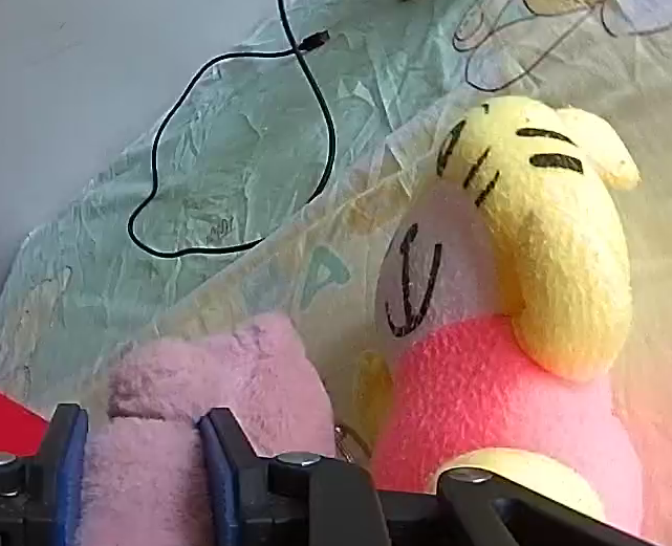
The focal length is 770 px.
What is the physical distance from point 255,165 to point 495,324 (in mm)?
368

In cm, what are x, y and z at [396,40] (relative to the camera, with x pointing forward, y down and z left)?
(51.5, -15.6, -4.5)

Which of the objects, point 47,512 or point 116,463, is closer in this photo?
point 47,512

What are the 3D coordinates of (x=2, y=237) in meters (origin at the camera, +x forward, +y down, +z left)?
(0.899, -0.042, 0.409)

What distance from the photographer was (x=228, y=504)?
0.328 ft

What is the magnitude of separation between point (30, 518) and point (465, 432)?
14.1cm

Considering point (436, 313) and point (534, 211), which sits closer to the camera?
point (534, 211)

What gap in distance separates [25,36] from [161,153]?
188mm

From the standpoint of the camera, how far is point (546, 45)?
15.42 inches

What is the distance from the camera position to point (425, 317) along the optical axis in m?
0.250

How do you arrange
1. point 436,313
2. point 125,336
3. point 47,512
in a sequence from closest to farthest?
1. point 47,512
2. point 436,313
3. point 125,336

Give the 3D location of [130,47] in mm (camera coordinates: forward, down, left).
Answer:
(727, -223, 198)

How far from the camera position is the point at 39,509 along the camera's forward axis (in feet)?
0.297

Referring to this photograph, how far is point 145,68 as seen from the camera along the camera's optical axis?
0.746m

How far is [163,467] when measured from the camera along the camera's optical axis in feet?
0.381

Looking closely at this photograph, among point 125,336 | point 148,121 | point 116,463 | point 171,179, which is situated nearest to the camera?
point 116,463

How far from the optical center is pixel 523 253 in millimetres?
219

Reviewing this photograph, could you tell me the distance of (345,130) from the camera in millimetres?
501

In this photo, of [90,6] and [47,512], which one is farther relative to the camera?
[90,6]

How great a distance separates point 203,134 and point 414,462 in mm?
510

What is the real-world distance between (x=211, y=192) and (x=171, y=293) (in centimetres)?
9.3

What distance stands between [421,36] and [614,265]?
1.041 ft

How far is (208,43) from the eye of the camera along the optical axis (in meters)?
0.730
